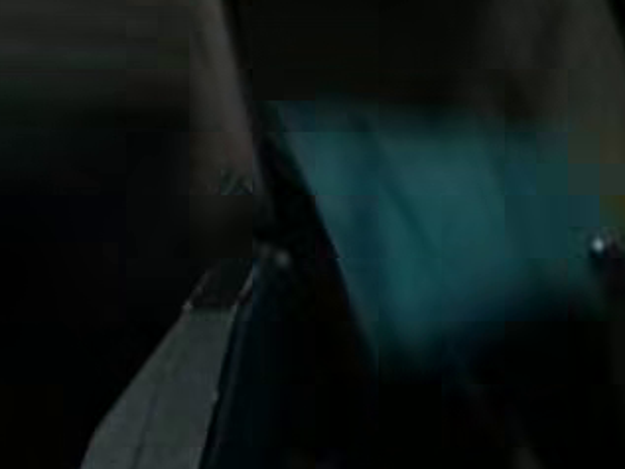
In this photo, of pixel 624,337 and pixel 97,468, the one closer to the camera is pixel 97,468.
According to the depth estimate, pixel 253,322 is 0.092 m from the camera.
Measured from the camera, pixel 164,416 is 0.080 m away.
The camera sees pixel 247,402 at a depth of 0.088 m.
